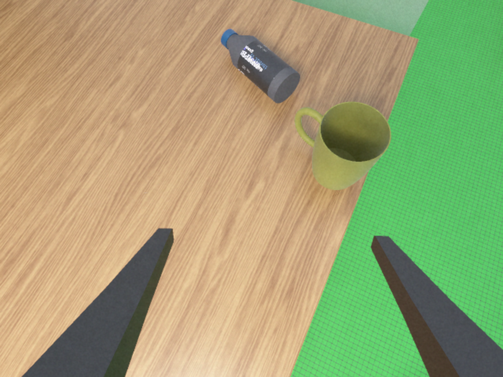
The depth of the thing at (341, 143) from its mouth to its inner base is 10.3cm.
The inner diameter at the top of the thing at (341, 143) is 8.1cm.
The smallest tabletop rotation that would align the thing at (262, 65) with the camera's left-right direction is 49 degrees.
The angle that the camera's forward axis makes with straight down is 21 degrees.
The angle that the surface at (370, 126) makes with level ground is 89 degrees.
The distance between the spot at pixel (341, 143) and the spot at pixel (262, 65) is 16.9cm.
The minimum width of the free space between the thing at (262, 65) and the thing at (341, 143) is 6.3cm.
